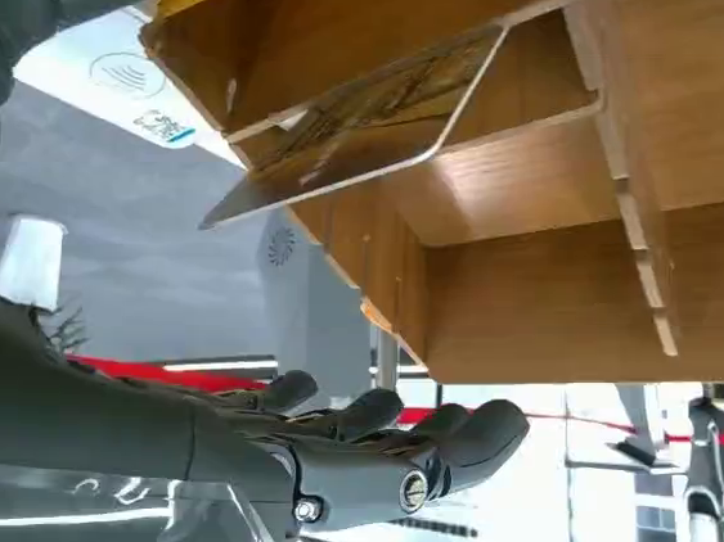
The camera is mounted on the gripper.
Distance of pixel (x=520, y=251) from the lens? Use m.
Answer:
Estimated at 0.229 meters.
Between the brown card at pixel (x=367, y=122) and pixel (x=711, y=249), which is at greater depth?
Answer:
My answer is pixel (x=711, y=249).
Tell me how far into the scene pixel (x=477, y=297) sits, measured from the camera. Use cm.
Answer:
Somewhere near 23.3 centimeters.
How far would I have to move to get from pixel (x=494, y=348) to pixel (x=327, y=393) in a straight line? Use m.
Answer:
About 0.951 meters apart.
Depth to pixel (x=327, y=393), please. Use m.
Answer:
Close to 1.139 meters.
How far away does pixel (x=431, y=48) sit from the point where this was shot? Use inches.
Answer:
4.7 inches or so.
